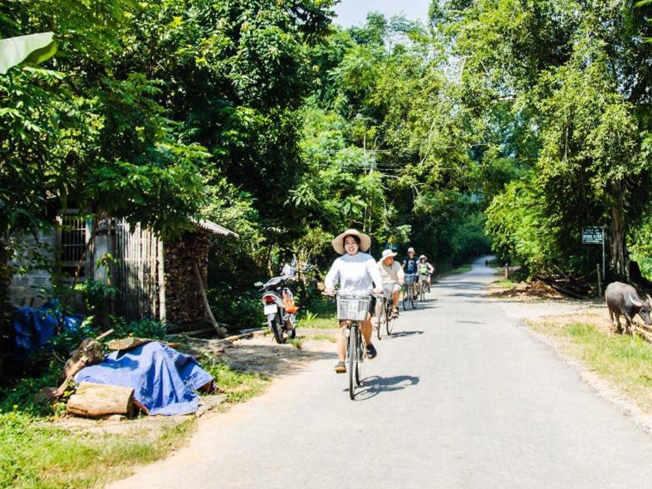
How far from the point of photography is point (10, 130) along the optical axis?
7255 mm

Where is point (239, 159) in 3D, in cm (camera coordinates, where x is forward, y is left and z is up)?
(1873, 219, 224)

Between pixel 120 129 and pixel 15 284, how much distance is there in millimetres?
5054

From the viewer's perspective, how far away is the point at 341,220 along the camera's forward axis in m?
22.3

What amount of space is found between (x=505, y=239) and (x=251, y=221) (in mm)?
18854

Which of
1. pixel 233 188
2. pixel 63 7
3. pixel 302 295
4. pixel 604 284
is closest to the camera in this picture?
pixel 63 7

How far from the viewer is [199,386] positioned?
8691 millimetres

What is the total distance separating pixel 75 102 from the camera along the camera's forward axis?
9.10m

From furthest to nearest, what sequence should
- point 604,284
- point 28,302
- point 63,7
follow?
point 604,284 → point 28,302 → point 63,7

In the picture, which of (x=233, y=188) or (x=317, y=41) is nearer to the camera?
(x=233, y=188)

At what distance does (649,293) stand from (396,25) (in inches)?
1144

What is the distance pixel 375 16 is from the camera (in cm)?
4616

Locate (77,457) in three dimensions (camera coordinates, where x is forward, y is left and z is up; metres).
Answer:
(6.01, 1.93, -1.66)

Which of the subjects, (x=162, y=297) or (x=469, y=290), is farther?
(x=469, y=290)

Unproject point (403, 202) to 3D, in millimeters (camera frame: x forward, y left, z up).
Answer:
(35194, -3929, 2102)

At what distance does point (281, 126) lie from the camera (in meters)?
18.5

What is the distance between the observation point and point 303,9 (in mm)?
20679

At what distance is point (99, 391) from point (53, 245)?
691 cm

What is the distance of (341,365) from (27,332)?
4.15m

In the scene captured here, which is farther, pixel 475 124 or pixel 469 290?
pixel 469 290

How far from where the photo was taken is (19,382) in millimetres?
8680

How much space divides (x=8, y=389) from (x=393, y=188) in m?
25.3

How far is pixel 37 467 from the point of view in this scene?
224 inches
